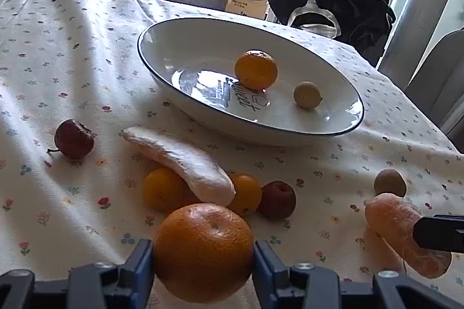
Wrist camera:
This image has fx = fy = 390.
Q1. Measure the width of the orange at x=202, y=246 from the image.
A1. 3.6 centimeters

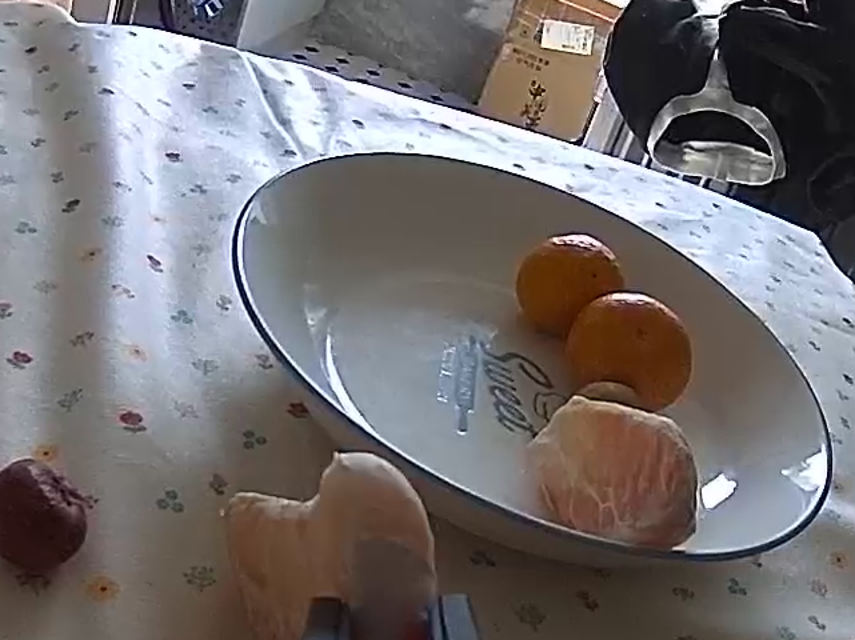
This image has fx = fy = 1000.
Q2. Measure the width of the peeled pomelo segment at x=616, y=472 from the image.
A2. 3.5 centimeters

